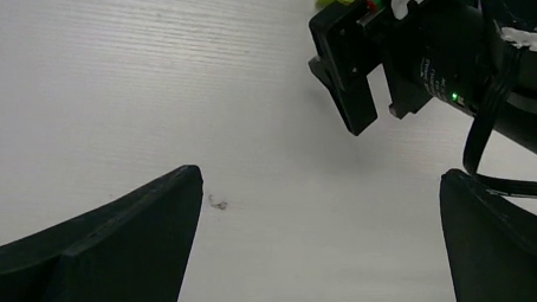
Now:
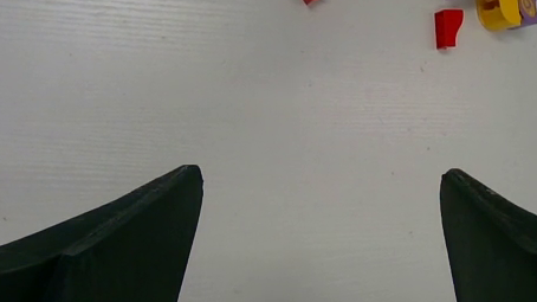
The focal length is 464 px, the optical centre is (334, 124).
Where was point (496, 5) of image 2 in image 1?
hidden
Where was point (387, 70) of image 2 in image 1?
hidden
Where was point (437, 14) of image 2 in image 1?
hidden
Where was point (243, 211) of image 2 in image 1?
[305, 204]
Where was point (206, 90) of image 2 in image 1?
[278, 98]
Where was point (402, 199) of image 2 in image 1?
hidden
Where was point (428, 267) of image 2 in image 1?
hidden
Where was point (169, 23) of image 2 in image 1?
[250, 41]
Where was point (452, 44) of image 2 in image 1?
hidden
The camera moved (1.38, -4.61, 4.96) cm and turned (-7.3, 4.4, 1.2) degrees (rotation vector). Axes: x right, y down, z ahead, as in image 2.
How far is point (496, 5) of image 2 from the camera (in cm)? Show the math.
Match in image 1: hidden, so can't triangulate
Depth ≈ 39.1 cm
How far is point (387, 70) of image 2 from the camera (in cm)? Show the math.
Match in image 1: hidden, so can't triangulate
Depth ≈ 38.4 cm
